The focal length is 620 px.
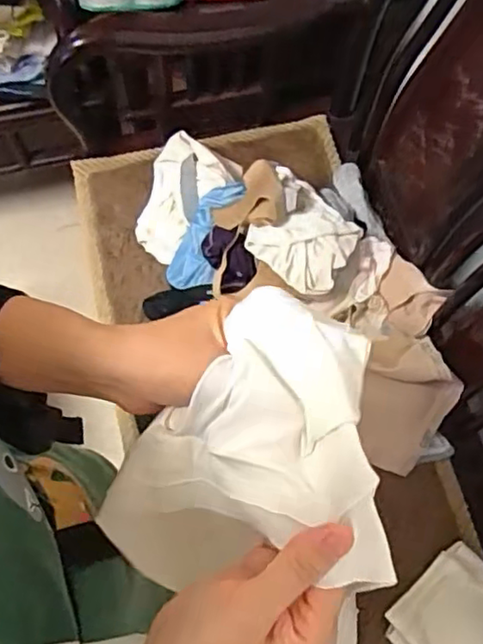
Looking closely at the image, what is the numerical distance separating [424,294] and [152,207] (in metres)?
0.495

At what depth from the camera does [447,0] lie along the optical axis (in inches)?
36.03

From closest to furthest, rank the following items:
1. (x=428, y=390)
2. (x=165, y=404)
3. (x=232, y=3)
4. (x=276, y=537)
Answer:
(x=276, y=537) → (x=165, y=404) → (x=428, y=390) → (x=232, y=3)

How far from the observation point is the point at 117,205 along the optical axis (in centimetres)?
116.9

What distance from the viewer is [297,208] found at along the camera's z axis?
1.059 m

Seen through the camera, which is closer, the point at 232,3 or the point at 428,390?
the point at 428,390

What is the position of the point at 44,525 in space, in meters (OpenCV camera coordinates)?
(-0.130, 0.134, 0.393)

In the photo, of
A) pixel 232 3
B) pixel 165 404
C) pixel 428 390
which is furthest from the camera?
pixel 232 3

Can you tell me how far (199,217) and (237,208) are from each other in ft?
0.255

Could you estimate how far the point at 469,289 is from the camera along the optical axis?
3.090 ft

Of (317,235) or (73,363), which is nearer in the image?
(73,363)

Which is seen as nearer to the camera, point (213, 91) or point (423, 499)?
point (423, 499)

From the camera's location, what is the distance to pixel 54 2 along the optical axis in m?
1.098

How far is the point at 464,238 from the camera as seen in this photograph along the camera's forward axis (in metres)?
0.929

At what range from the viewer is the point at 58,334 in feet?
1.195

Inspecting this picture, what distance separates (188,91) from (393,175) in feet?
1.342

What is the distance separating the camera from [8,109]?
1.260 m

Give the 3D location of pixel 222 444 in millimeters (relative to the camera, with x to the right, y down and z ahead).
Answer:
(-11, 70, 342)

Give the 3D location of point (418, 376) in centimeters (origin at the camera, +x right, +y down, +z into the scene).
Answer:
(26.7, 8.6, 94.2)

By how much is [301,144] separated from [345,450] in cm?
99.1

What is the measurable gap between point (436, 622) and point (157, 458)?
0.673 m

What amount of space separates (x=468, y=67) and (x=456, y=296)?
31.8cm

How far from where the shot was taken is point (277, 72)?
114.8cm
